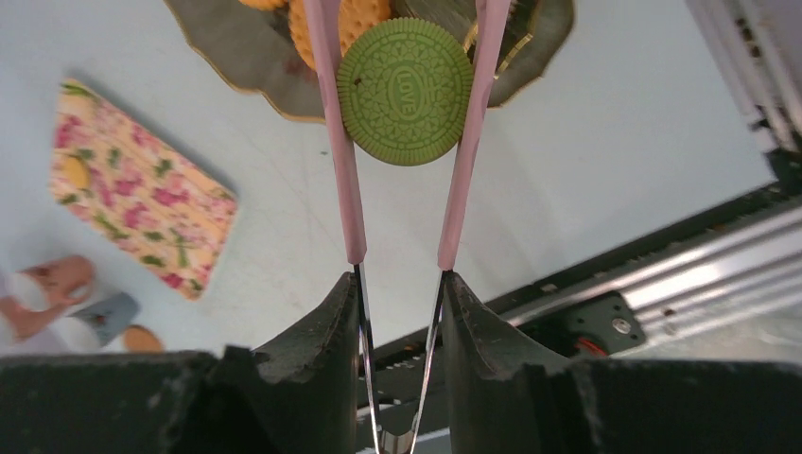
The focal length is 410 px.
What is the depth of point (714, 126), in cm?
35.8
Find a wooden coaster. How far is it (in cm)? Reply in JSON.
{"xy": [140, 340], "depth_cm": 71.2}
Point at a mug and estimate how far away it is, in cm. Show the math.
Position in the image: (54, 284)
Edges: (47, 262), (59, 305)
Apparent size = √((59 - 47)² + (305 - 262)²) = 45 px
True size ≈ 7.2 cm
Distance = focal length × true size / apparent size = 410 × 7.2 / 45 = 65.6 cm
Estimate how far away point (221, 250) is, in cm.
58.1
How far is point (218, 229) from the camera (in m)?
0.567
